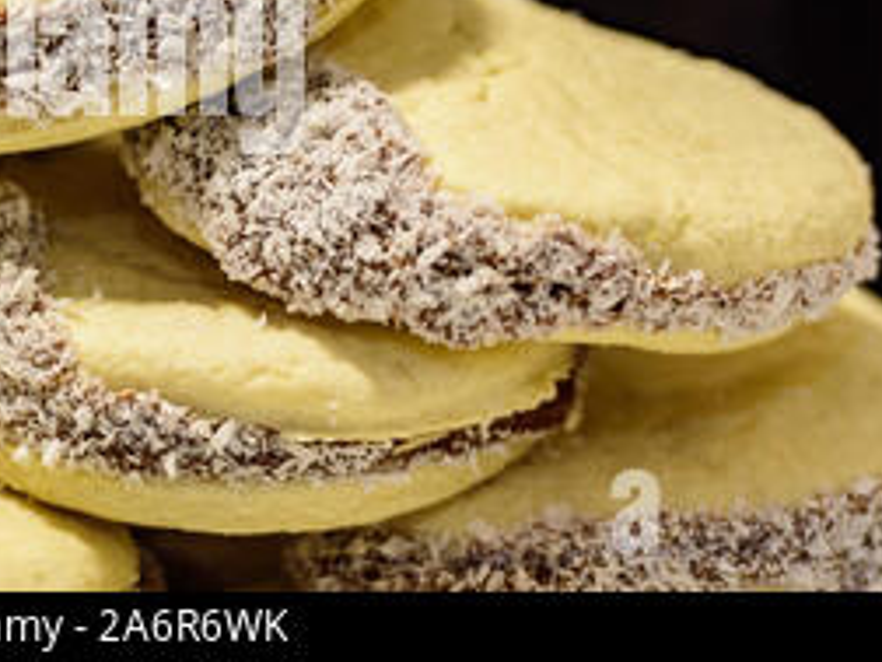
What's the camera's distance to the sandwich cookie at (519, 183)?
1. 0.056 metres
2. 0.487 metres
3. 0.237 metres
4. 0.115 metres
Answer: 3
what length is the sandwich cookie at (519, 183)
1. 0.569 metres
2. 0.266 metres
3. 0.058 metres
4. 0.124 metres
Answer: 3
